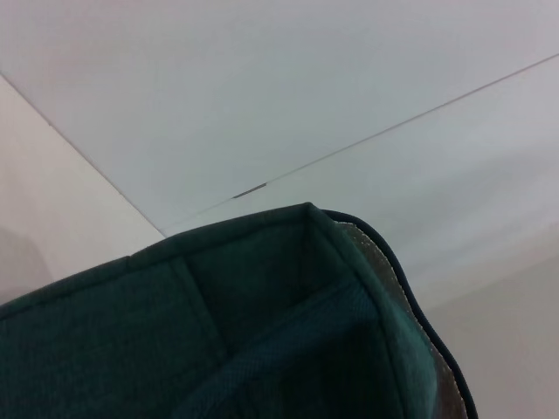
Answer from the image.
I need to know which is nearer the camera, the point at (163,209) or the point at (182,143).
the point at (182,143)

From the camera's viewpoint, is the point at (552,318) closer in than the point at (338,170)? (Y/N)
N

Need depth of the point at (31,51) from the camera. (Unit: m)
0.39m

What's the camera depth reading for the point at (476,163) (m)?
0.82m

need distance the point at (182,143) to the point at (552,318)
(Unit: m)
1.41m

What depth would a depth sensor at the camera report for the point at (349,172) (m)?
0.70m

